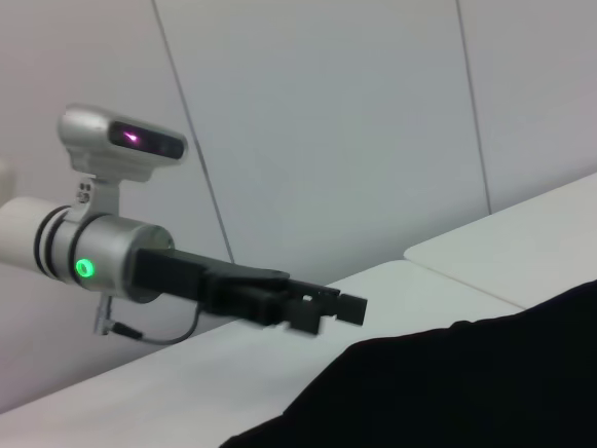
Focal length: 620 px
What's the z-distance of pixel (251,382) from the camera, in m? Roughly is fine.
0.63 m.

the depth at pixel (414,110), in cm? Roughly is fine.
87 cm.

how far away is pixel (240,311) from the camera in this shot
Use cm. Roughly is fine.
45 cm.

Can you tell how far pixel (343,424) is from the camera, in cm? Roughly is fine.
50 cm.

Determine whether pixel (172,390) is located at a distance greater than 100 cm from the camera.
No.

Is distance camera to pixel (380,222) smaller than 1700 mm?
Yes.

